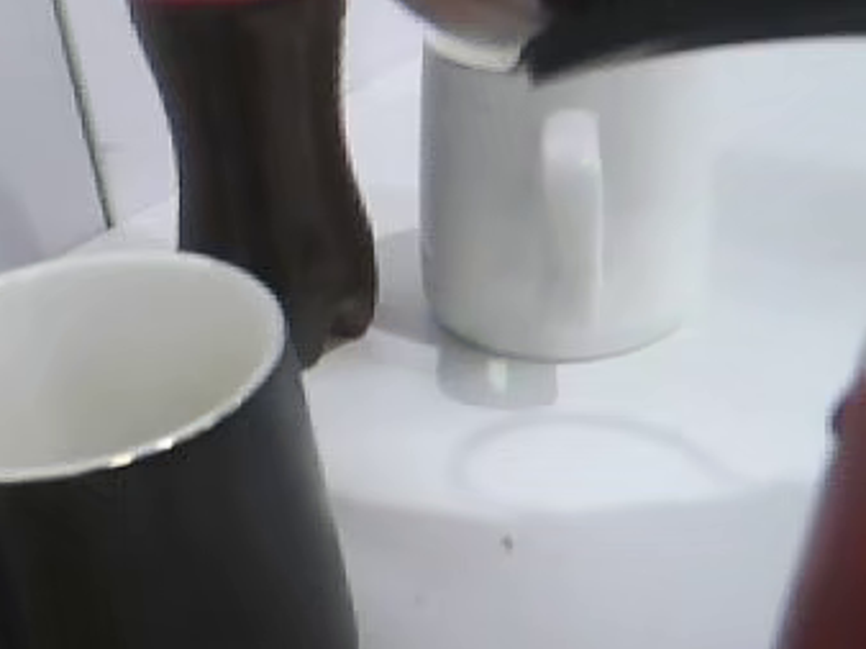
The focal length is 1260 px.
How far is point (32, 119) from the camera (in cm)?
40.0
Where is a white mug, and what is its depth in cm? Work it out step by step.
Location: (567, 188)
Opposite edges: (422, 197), (709, 212)
Size in pixels = √((709 - 422)² + (212 - 197)²) = 287 px
Actual size ≈ 7.7 cm
Depth = focal length × actual size / size in pixels = 1260 × 7.7 / 287 = 33.8 cm
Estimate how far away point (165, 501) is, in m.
0.20
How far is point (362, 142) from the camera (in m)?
0.50
